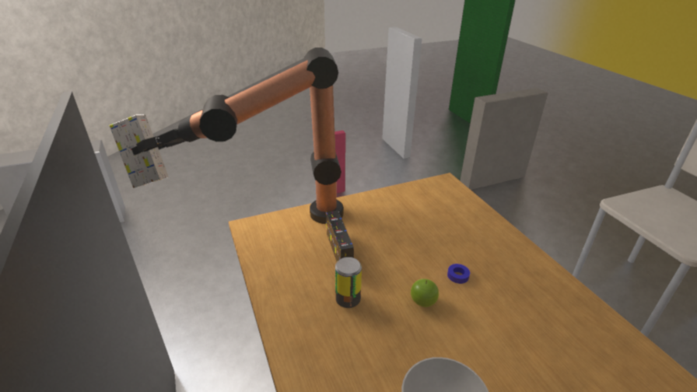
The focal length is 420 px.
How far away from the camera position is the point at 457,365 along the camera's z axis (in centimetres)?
89.3

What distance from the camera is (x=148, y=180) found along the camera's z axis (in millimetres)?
1191

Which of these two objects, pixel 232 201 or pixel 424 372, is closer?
pixel 424 372

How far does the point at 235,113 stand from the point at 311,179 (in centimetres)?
185.9

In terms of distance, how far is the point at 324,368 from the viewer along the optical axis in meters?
0.938

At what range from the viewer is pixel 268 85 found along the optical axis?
1.061 metres

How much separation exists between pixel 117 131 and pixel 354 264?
0.761 metres

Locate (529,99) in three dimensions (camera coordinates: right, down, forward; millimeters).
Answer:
(1098, -588, 2557)

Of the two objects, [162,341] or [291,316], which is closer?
[291,316]

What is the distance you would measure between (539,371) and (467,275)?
0.970 feet

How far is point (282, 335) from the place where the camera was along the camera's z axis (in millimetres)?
1011

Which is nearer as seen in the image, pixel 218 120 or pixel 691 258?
pixel 218 120

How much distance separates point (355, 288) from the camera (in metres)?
1.047

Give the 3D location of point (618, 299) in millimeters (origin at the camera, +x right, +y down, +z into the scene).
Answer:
(1275, 491, 1991)

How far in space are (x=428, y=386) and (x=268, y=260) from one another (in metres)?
0.566

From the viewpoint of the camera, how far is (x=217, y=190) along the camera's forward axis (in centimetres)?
275.1

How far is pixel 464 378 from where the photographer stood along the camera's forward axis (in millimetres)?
887
